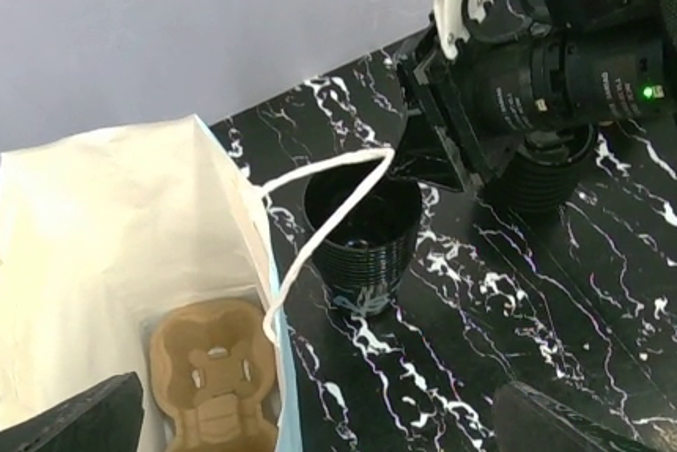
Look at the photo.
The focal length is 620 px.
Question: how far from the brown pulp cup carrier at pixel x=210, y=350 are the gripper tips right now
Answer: 42.4 cm

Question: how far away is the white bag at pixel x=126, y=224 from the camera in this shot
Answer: 41.2 cm

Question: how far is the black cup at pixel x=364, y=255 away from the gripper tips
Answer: 30.7 cm

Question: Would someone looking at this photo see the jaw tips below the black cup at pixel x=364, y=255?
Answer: yes

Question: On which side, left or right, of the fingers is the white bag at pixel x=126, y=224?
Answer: left

